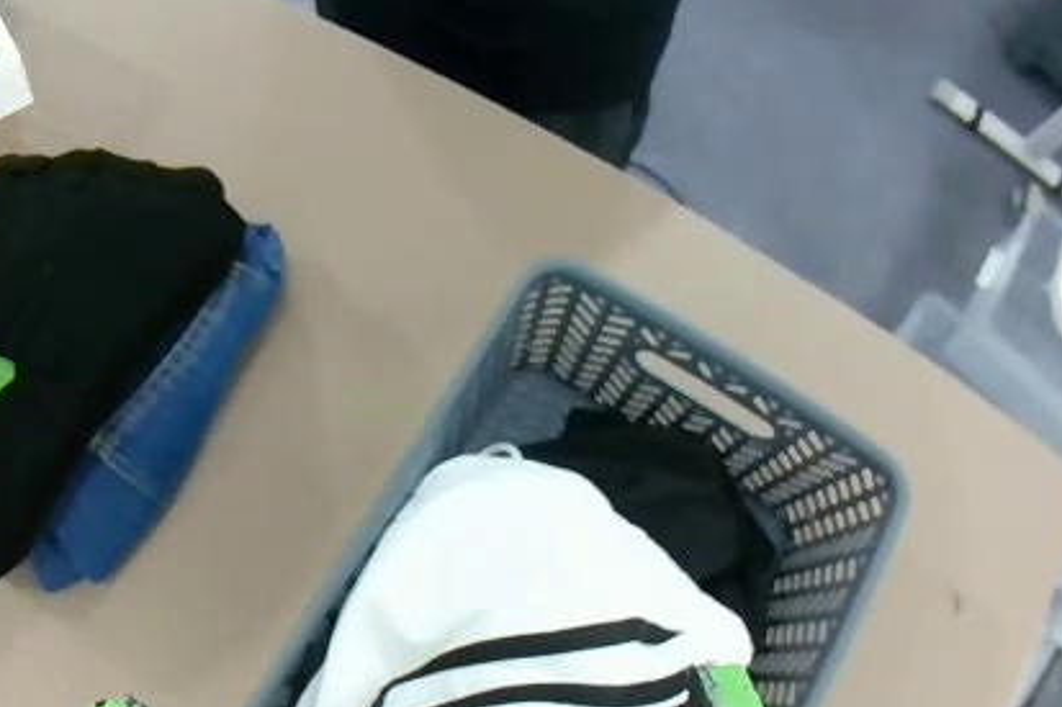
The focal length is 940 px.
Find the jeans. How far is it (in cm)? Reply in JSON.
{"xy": [132, 471], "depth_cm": 47.6}
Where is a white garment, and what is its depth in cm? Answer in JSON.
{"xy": [502, 548], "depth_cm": 39.8}
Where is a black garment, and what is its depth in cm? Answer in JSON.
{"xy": [91, 250], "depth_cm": 44.5}
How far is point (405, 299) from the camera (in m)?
0.57
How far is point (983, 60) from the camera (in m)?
1.76
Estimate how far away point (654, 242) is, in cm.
58.9
